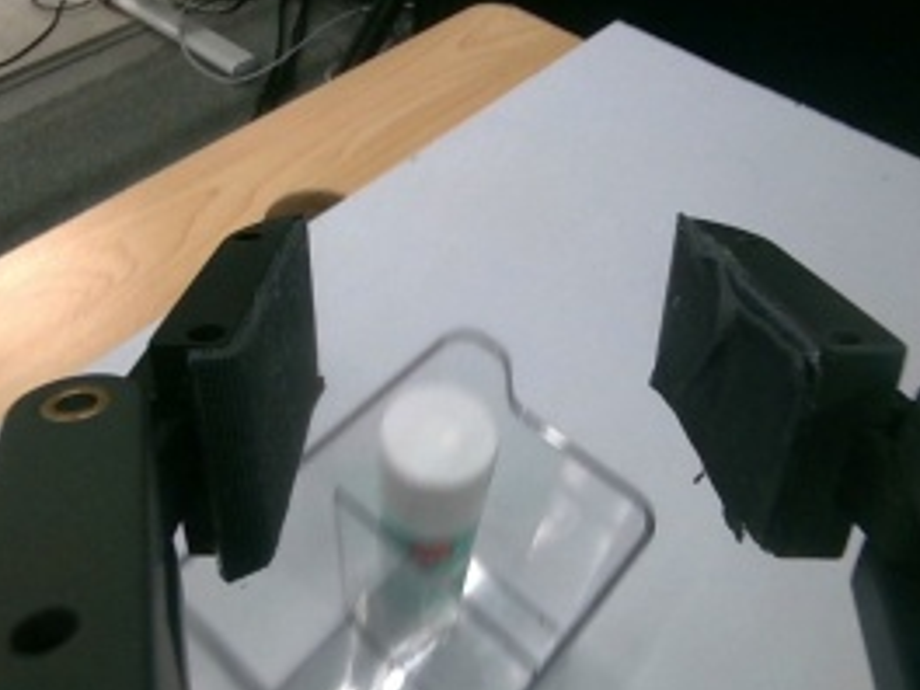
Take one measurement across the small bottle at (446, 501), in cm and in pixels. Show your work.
Actual size ≈ 2.2 cm
Opposite edges: (381, 501), (482, 501)
Apparent size = 482 - 381 = 101 px
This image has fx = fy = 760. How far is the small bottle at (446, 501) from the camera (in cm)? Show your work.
Distance from the camera = focal length * actual size / apparent size = 760 * 2.2 / 101 = 16.6 cm
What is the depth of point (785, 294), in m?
0.092
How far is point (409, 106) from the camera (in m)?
0.440
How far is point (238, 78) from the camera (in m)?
1.506
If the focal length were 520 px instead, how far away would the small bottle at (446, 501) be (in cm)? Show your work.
Distance from the camera = focal length * actual size / apparent size = 520 * 2.2 / 101 = 11.3 cm
